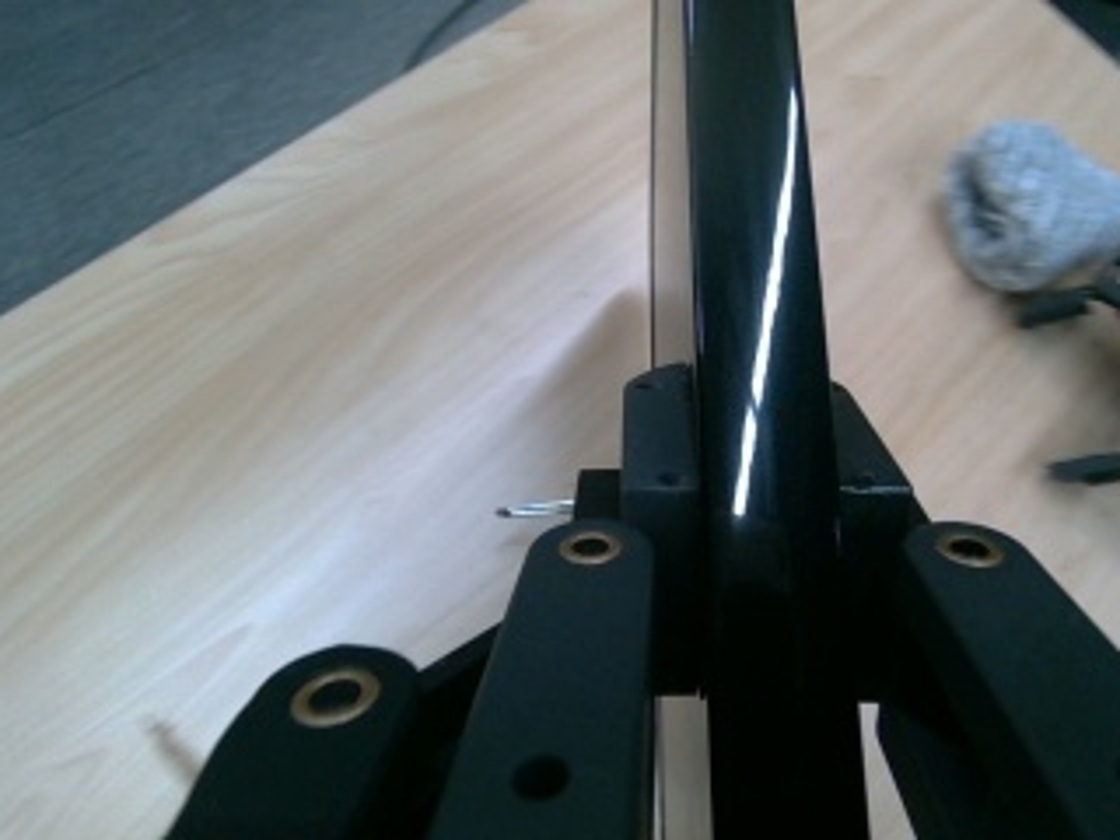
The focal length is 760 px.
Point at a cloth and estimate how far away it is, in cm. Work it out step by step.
Position in the image: (1048, 215)
Edges: (952, 232), (1108, 170)
Size in pixels = sqrt((1108 - 952)^2 + (232 - 170)^2) = 168 px
True size: about 9.7 cm
Distance from the camera = focal length * true size / size in pixels = 760 * 9.7 / 168 = 43.9 cm
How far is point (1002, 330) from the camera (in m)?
0.469
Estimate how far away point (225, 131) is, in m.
1.111
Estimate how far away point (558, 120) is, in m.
0.456
